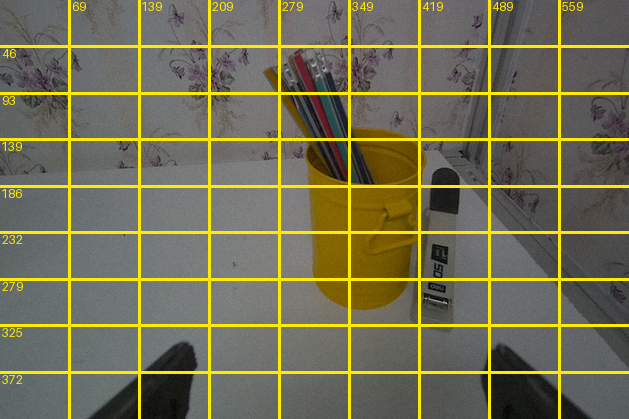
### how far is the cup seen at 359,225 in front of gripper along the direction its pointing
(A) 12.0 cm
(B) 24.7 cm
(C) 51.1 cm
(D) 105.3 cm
(A) 12.0 cm

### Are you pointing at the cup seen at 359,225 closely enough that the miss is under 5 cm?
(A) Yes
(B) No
(A) Yes

